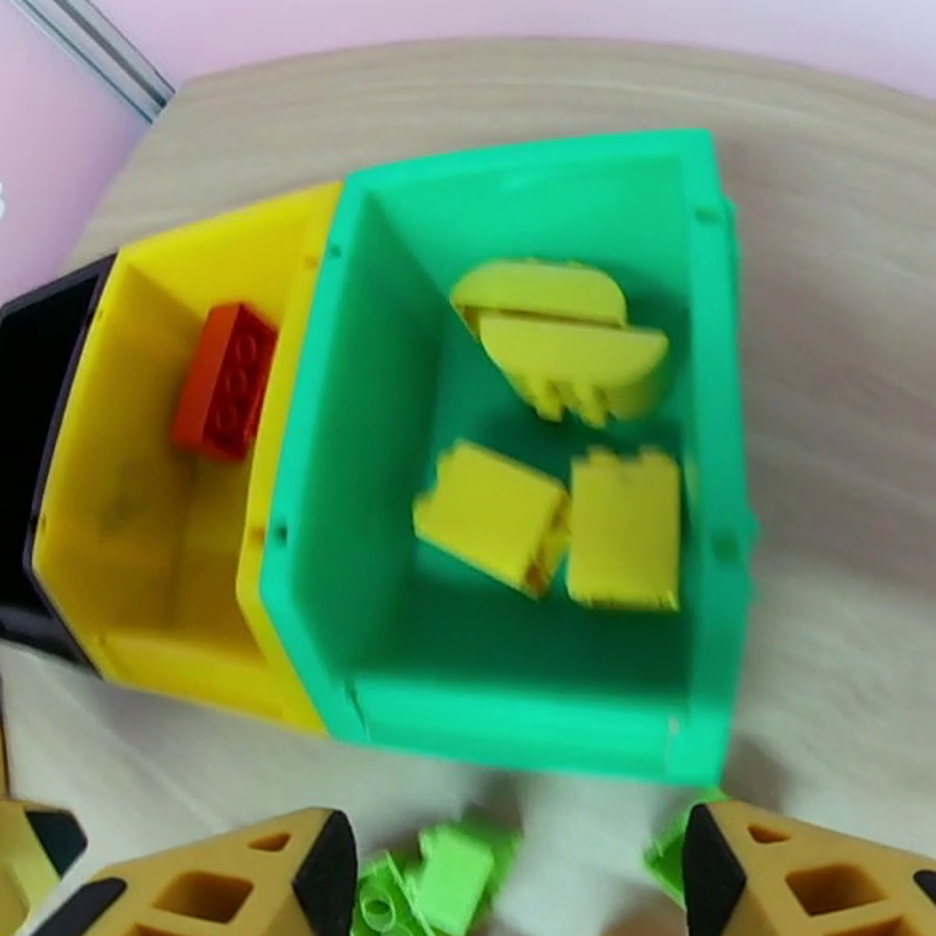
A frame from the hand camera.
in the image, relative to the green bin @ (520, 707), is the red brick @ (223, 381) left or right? left
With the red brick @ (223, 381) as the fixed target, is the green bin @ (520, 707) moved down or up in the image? up
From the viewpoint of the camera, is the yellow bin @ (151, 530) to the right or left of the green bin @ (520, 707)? left
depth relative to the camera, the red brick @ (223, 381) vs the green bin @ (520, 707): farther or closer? farther
